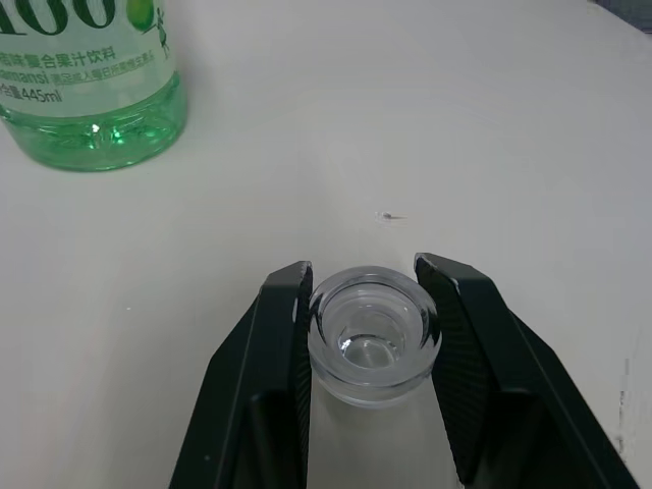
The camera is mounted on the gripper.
Depth to pixel (529, 330), please.
A: 0.07 m
B: 0.04 m
A: 0.07 m
Quick one: pixel (224, 247) or pixel (200, 96), which is farther out from the camera?
A: pixel (224, 247)
B: pixel (200, 96)
B: pixel (200, 96)
From where this photo was taken, how far away is pixel (282, 336)?
A: 0.07 m
B: 0.10 m
A: 0.07 m
Please give distance of pixel (200, 96) from pixel (224, 247).
A: 0.04 m
B: 0.06 m
C: 0.02 m
D: 0.08 m
D: 0.08 m
Please tell me the depth of pixel (339, 189) as seen from the camera.
A: 0.07 m
B: 0.14 m
C: 0.61 m
D: 0.30 m
B: 0.14 m
distance pixel (84, 350) and pixel (529, 330)
A: 0.10 m
B: 0.03 m
C: 0.19 m
D: 0.05 m
A: 0.10 m
For this image, determine the depth of pixel (119, 337).
A: 0.17 m
B: 0.10 m
C: 0.06 m
D: 0.30 m
B: 0.10 m
